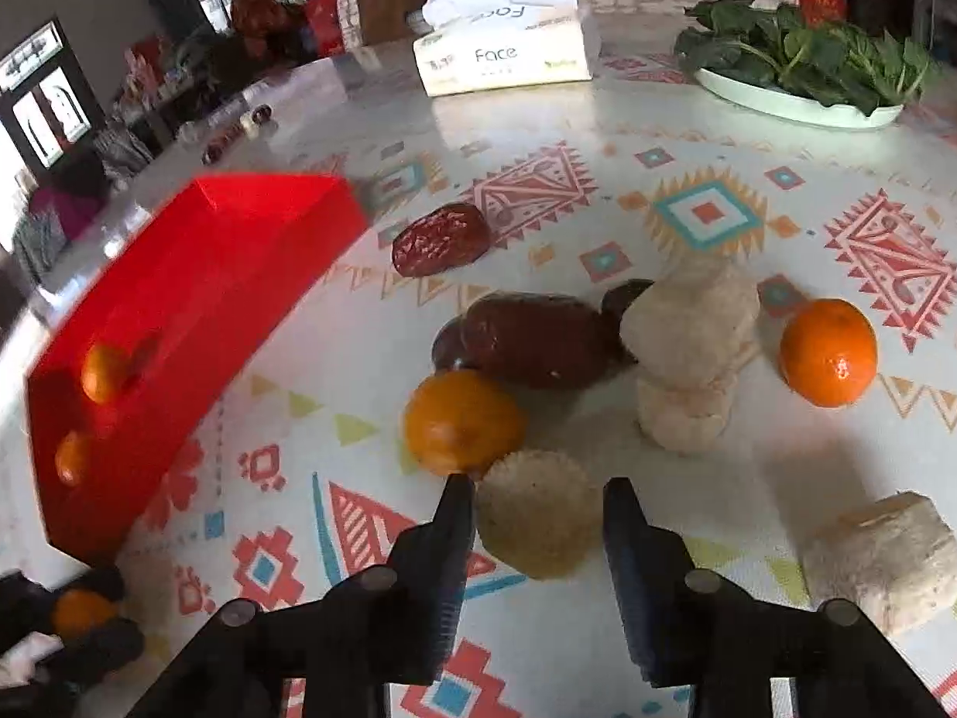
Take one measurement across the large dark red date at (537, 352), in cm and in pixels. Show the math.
Real size ≈ 2.5 cm
Opposite edges: (535, 388), (541, 295)
Size in the image = √((541 - 535)² + (388 - 295)²) = 93 px
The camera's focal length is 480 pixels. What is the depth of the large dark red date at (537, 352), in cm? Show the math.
Depth = focal length × real size / size in the image = 480 × 2.5 / 93 = 12.9 cm
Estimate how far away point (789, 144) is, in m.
0.222
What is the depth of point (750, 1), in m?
0.275
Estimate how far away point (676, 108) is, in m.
0.264
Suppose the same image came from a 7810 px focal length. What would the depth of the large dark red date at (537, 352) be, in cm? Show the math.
Depth = focal length × real size / size in the image = 7810 × 2.5 / 93 = 209.9 cm
